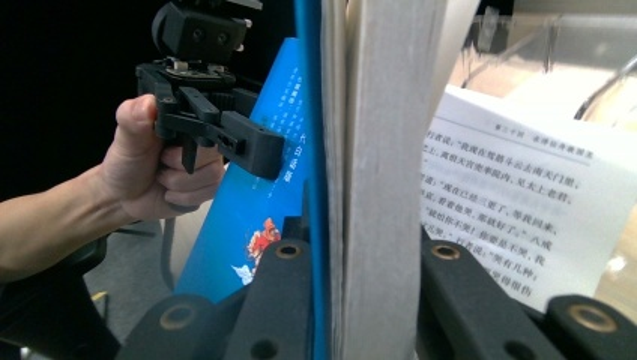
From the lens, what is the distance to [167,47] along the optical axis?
22.1 centimetres

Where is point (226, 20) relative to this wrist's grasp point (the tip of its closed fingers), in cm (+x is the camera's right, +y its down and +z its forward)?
(-7.3, -11.9, 11.6)

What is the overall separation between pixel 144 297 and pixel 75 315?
110.0 cm

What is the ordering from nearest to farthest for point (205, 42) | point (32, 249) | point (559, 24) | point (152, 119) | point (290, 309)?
point (290, 309) → point (152, 119) → point (205, 42) → point (559, 24) → point (32, 249)

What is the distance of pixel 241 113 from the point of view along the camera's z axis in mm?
234

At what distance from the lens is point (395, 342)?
0.222ft

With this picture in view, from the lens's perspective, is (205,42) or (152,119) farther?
(205,42)

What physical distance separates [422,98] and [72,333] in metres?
0.579

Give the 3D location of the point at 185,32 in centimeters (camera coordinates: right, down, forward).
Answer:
(-8.6, -9.6, 21.1)

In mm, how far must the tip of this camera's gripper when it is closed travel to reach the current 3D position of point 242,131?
82

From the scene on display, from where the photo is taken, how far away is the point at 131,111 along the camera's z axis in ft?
0.654

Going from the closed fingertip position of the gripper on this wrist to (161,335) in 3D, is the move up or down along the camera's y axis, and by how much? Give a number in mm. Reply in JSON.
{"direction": "down", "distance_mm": 19}

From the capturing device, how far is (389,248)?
0.064 m

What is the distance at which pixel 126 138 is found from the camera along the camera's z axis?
0.204m

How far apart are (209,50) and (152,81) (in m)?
0.048

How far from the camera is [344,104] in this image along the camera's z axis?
65 mm

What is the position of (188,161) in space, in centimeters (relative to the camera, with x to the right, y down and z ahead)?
(-8.1, -1.2, 20.5)

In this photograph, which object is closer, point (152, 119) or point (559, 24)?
point (152, 119)

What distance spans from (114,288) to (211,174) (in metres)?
1.632

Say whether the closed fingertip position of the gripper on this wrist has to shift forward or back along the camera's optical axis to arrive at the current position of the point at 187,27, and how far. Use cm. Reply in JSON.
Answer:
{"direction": "forward", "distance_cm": 9.8}

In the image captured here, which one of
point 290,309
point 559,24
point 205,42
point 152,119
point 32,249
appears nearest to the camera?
point 290,309

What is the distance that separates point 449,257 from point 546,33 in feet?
1.056

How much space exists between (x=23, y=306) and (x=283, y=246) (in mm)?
497

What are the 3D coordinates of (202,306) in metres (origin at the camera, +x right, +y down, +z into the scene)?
(-0.022, 0.024, 0.061)

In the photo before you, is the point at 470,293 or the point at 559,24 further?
the point at 559,24

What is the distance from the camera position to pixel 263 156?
6.73 inches

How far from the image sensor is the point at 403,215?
6.4 centimetres
